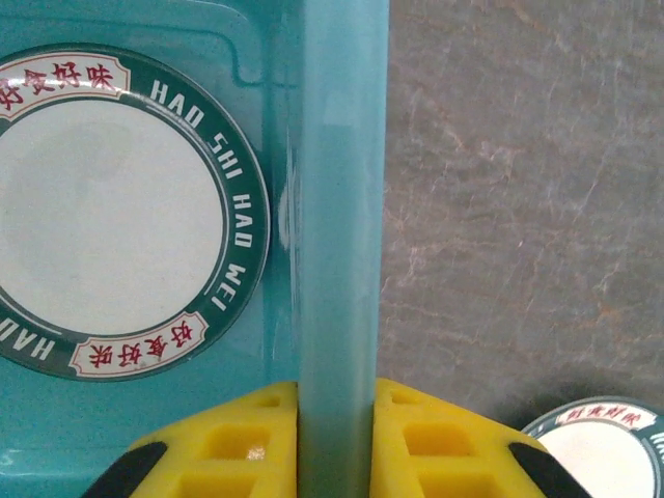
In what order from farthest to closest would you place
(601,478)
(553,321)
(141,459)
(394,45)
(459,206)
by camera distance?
(601,478) > (553,321) > (459,206) > (394,45) > (141,459)

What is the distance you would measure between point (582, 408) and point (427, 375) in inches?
4.44

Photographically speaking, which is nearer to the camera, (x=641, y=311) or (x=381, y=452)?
(x=381, y=452)

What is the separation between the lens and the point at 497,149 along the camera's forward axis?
262mm

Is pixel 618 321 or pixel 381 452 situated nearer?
pixel 381 452

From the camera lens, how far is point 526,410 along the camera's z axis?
0.964ft

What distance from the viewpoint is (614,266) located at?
0.286 metres

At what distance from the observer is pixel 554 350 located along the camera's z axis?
0.289 metres

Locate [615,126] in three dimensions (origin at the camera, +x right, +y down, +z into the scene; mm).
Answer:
(188, -81, 270)

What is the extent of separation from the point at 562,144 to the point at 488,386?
0.173 metres

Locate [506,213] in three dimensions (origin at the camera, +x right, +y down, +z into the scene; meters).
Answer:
(0.114, -0.022, 0.269)

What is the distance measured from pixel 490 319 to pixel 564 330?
0.059m

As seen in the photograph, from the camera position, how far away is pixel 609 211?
279 millimetres

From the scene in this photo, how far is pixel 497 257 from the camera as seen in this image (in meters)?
0.273

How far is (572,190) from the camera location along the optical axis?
10.75 inches

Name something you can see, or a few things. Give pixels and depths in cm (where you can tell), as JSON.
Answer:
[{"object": "bench", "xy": [519, 206], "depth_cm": 26.9}, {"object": "green-rimmed plate", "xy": [104, 206]}, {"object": "plastic bin", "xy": [343, 156]}]

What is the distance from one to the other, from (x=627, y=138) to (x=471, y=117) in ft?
0.372

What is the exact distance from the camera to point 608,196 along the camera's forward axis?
0.910 feet
